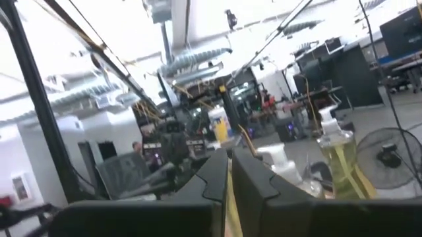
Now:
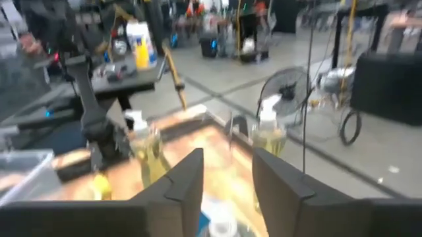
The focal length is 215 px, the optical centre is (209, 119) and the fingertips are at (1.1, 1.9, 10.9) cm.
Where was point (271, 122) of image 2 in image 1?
[334, 126]
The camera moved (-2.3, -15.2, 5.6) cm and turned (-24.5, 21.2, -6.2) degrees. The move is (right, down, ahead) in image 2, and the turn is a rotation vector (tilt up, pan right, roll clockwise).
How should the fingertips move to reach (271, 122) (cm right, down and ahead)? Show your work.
In image 1: (334, 126)
Lens distortion: small
Corrected for the turn = (334, 126) rotated by (24.5, -21.2, 6.2) degrees = (250, 43)
Parallax in y = 43 - 122 = -79 px
Pixels from centre = 43 - 119 = -76 px
Depth = (focal length · move down - pixels from centre · move ahead) / parallax = (215 · (-15.2) - (-76) · 5.6) / (-79) = (-3268 - (-425.6)) / (-79) = -2842.4 / (-79) = 36.0 cm
Right of the camera = (x - centre x) · depth / focal length = (271 - 209) · 36.0 / 215 = 10.4 cm
Down from the camera = (y - centre y) · depth / focal length = (122 - 119) · 36.0 / 215 = 0.5 cm
From the fingertips = (right, down, depth) - fingertips = (10.4, 0.5, 36.0) - (1.1, 1.9, 10.9) = (9.3, -1.4, 25.1) cm
If I closed now, would that point be between the fingertips? no
